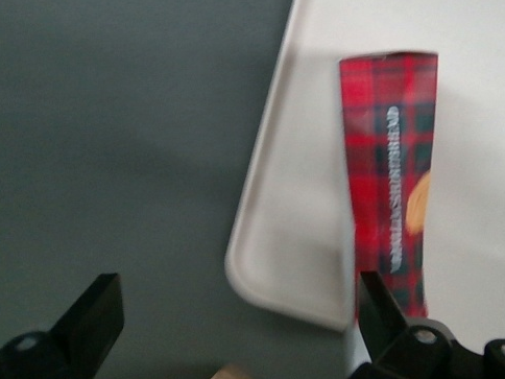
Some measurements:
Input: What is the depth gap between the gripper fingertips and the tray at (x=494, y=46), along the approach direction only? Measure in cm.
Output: about 10.7 centimeters
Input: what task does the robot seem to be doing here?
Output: It looks to be picking up or placing a tartan box at a white tray.
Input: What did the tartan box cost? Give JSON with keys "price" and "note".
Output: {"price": null, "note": "can't tell the price from a photo"}
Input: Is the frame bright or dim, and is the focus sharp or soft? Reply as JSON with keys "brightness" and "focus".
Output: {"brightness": "dim", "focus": "soft"}
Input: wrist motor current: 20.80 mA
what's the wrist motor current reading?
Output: The wrist motor current reads 20.80 mA.
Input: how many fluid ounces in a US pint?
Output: 16 fl oz
